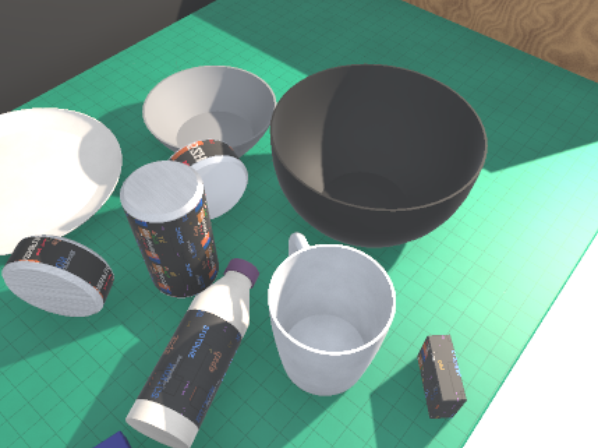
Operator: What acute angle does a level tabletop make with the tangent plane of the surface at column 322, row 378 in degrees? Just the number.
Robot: 85
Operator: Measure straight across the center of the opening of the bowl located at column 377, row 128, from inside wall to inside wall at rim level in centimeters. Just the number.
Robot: 19.5
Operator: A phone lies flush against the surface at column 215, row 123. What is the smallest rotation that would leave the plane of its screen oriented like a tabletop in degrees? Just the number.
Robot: 0
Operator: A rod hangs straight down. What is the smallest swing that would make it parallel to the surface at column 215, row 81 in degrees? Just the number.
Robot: 29
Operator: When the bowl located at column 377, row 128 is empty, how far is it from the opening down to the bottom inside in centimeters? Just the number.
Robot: 10.6
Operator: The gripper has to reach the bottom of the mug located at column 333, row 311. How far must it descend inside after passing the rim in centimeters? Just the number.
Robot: 9.5
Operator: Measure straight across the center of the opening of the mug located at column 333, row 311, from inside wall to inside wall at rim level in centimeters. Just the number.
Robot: 8.9
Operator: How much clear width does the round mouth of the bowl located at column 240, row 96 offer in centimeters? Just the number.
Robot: 14.5
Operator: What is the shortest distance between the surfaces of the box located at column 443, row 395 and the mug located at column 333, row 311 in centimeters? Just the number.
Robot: 4.0
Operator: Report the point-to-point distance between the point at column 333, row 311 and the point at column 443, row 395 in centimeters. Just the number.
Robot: 12.2
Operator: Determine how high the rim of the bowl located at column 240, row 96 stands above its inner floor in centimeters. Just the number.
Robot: 4.5
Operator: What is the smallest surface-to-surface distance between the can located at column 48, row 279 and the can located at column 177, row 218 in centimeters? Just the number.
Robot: 2.8
